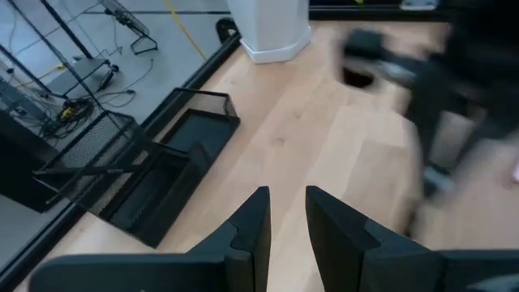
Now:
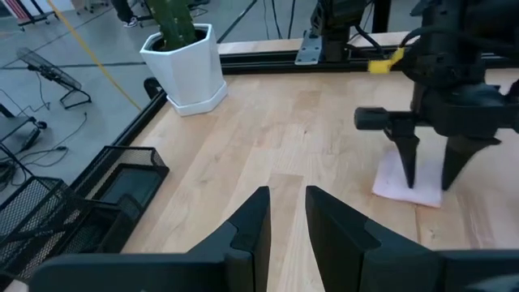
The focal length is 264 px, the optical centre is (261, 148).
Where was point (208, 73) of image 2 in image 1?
[293, 15]
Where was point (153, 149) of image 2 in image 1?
[227, 96]
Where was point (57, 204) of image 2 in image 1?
[127, 143]
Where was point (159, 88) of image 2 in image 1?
[232, 30]
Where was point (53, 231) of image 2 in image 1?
[123, 170]
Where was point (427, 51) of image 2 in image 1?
moved
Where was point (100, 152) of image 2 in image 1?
[170, 95]
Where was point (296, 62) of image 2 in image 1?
[403, 6]
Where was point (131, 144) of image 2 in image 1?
[201, 89]
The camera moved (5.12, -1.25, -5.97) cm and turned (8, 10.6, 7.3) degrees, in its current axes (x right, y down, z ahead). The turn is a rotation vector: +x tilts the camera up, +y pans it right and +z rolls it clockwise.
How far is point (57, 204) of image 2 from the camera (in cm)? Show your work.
Same point in image 1: (127, 143)
Lens distortion: small
Corrected for the turn = (127, 143) rotated by (-8, -10.6, -7.3) degrees = (59, 205)
Disparity in x = 59 - 57 = 2 px, too small to triangulate
Depth by eye ≈ 33.5 cm
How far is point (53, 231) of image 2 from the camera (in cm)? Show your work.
Same point in image 1: (123, 170)
Lens distortion: small
Corrected for the turn = (123, 170) rotated by (-8, -10.6, -7.3) degrees = (55, 237)
Disparity in y = 237 - 231 = 6 px, too small to triangulate
Depth by eye ≈ 33.1 cm
